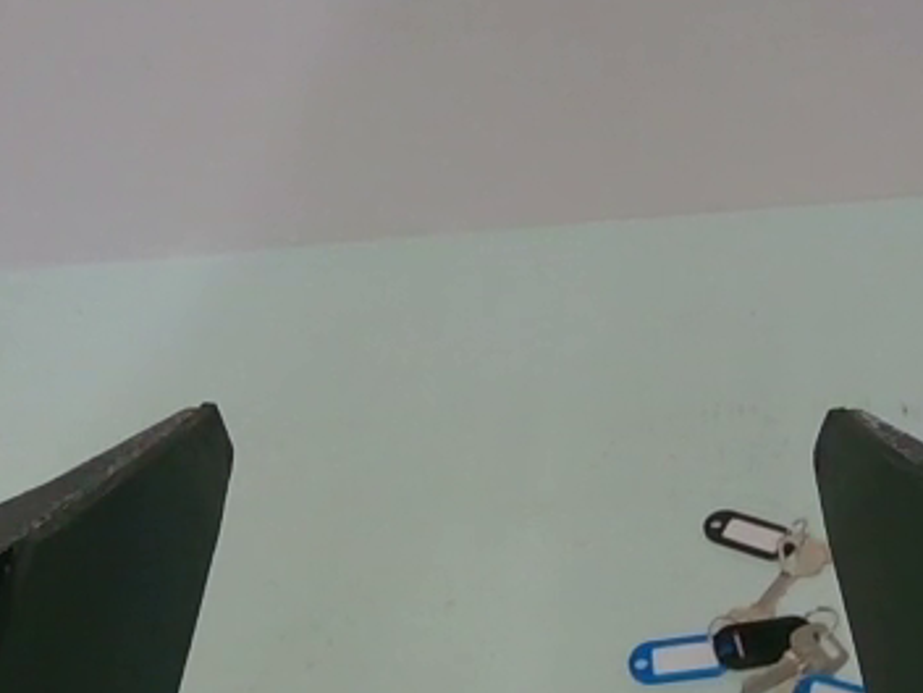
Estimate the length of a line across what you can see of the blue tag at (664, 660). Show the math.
True span ≈ 4.0 cm
Edge pixels: (627, 665), (713, 655)
Apparent span = √((713 - 627)² + (665 - 655)²) = 87 px
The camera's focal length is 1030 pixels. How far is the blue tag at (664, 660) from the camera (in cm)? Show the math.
Distance from the camera = focal length · true span / apparent span = 1030 · 4.0 / 87 = 47.4 cm
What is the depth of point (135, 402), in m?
0.737
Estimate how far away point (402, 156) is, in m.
0.811
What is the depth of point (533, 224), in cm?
82.9
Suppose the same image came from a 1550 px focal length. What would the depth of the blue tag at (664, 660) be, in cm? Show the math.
Distance from the camera = focal length · true span / apparent span = 1550 · 4.0 / 87 = 71.3 cm
